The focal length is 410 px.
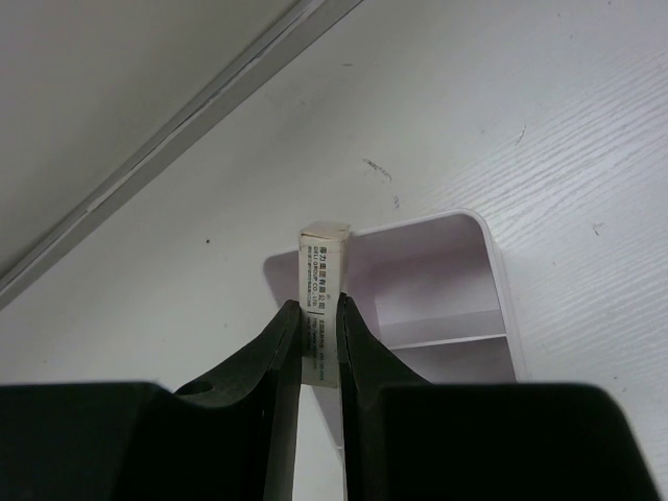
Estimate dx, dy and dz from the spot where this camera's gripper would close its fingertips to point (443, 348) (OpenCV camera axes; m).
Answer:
(0.076, 0.043, 0.124)

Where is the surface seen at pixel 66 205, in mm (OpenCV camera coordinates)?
(-303, -54, 459)

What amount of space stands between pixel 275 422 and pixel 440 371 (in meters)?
0.219

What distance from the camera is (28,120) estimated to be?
0.335 metres

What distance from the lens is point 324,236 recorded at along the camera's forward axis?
0.128 metres

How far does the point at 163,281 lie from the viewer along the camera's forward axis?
15.21 inches

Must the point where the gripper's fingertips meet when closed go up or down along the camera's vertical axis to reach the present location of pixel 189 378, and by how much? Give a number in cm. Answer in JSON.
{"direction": "down", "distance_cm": 9.3}

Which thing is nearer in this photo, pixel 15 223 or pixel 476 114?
pixel 476 114

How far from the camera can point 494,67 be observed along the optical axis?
0.271m

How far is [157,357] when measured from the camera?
0.386m

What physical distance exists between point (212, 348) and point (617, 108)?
34.3cm

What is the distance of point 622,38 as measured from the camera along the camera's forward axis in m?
0.242

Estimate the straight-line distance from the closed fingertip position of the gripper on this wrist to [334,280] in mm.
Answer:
24

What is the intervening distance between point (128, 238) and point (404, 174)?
0.283 metres

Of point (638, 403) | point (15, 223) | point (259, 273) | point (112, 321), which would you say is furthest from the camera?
point (15, 223)

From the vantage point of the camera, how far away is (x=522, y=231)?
0.260 meters

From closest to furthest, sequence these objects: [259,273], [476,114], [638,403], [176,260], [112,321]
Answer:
[638,403], [476,114], [259,273], [176,260], [112,321]

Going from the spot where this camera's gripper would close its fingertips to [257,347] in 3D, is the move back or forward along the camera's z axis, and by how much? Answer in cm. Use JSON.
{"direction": "back", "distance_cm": 5.1}

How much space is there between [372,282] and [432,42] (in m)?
0.175

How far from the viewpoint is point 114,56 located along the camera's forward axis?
321 millimetres

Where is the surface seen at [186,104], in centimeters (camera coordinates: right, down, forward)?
(-14.5, -14.4, 39.7)

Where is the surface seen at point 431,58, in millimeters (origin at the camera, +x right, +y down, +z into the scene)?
(67, -137, 289)

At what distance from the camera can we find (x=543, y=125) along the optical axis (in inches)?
10.14

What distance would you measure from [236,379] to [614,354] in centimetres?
24.3

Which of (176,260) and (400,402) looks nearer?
(400,402)

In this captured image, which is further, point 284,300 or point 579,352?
point 579,352

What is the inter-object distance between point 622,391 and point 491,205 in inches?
5.23
